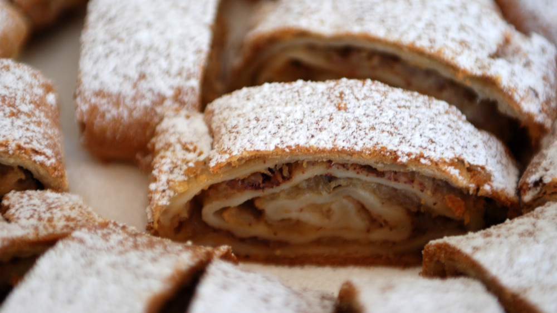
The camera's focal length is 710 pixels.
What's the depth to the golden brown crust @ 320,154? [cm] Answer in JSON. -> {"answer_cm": 16.5}
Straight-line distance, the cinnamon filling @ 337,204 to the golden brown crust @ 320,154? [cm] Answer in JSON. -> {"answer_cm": 2.1}
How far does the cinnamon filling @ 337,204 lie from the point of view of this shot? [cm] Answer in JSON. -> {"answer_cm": 18.0}
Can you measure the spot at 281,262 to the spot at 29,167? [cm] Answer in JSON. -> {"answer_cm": 6.8}
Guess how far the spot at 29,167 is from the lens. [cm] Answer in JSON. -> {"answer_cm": 16.8}
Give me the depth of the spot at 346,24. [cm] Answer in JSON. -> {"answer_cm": 19.1}
